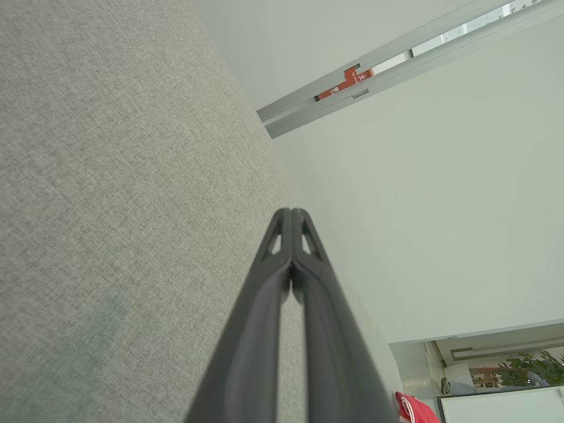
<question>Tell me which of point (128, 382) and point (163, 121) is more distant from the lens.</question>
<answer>point (163, 121)</answer>
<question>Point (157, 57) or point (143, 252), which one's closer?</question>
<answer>point (143, 252)</answer>
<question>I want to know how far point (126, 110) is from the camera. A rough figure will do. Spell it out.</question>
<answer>one hundred eighty-two millimetres</answer>
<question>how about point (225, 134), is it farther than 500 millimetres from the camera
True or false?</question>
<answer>false</answer>
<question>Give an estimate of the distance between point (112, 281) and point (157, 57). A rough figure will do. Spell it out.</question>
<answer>one hundred eighty millimetres</answer>
